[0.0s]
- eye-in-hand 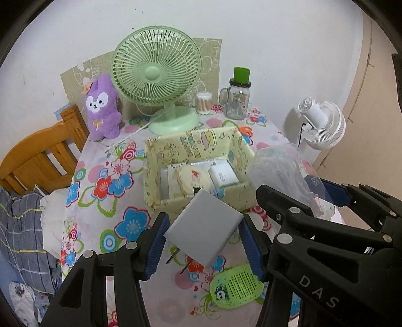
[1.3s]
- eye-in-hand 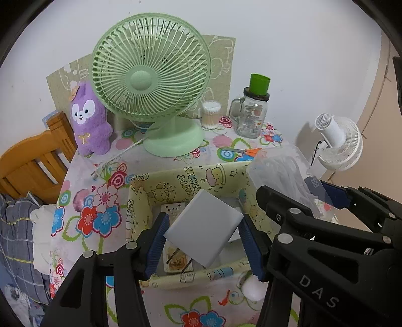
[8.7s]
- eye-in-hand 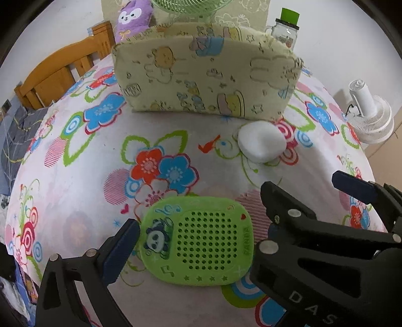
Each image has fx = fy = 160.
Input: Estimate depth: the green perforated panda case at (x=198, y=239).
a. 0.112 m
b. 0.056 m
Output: a
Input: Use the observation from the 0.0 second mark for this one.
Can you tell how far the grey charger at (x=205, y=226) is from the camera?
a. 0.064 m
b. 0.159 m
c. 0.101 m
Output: c
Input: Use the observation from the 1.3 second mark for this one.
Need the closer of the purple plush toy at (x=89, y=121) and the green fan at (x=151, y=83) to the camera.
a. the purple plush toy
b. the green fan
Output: b
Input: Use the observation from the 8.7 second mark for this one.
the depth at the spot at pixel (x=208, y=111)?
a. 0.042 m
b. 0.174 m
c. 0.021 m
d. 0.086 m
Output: b
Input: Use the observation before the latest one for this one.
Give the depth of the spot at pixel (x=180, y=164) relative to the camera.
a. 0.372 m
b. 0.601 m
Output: a
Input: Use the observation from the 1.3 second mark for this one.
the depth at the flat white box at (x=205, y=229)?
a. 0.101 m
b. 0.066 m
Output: a
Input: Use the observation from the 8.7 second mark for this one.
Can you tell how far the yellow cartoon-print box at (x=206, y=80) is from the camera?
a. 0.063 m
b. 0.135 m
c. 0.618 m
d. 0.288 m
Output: b
